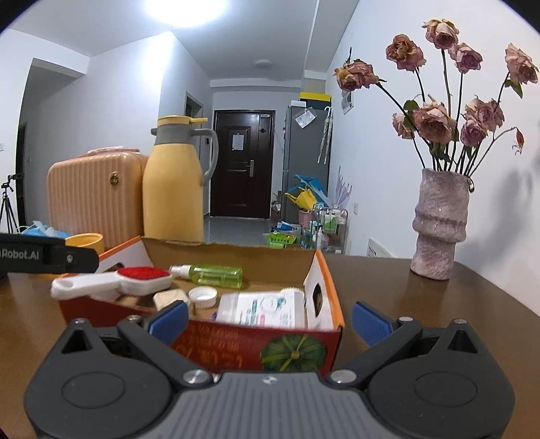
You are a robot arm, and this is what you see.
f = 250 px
distance from camera to the spot at x=149, y=272?
A) 7.6 inches
B) 13.4 inches
Answer:
B)
What's the range from the camera to the spot at x=125, y=238?
A) 10.3 inches
B) 37.0 inches
C) 19.5 inches
D) 5.4 inches
Answer:
C)
What is the distance between the camera and the spot at x=266, y=213?
A) 186.7 inches
B) 582.4 inches
C) 329.8 inches
Answer:
A)
What distance separates the spot at x=210, y=405 from the camera?
A) 1.8 inches
B) 0.8 inches
C) 3.6 inches
D) 0.4 inches
Answer:
A)
Tell me the distance between the camera and the spot at x=238, y=183.
A) 181.9 inches
B) 722.0 inches
C) 362.4 inches
D) 1438.4 inches
Answer:
A)
Camera distance of the spot at x=99, y=322?
A) 8.6 inches
B) 4.3 inches
Answer:
A)
What's the camera depth reading for the spot at x=340, y=222?
A) 170.3 inches
B) 115.8 inches
C) 78.7 inches
Answer:
C)
I need the actual distance from the spot at x=210, y=405 to the spot at x=340, y=222, not the on-screen one.
A) 80.7 inches
B) 174.1 inches
Answer:
A)
